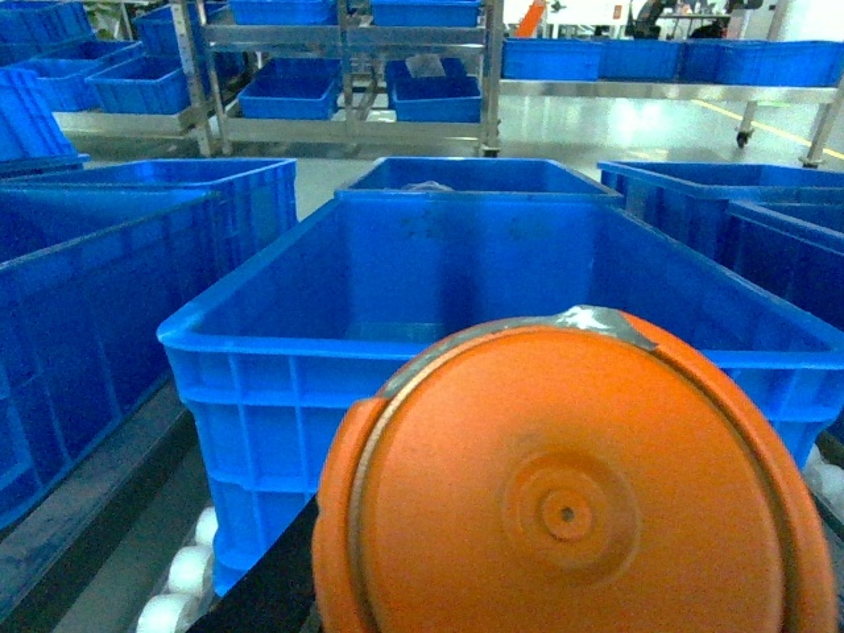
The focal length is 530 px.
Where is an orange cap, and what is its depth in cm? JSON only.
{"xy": [561, 474], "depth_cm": 7.4}
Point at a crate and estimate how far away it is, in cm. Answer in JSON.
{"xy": [681, 198], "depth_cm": 70.6}
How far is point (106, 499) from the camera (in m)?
0.347
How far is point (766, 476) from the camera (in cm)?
6.9
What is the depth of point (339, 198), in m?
0.621
